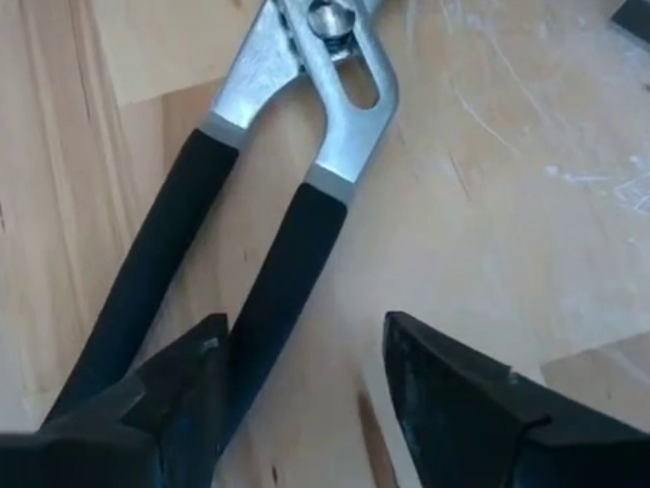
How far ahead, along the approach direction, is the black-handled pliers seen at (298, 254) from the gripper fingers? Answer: 0.6cm
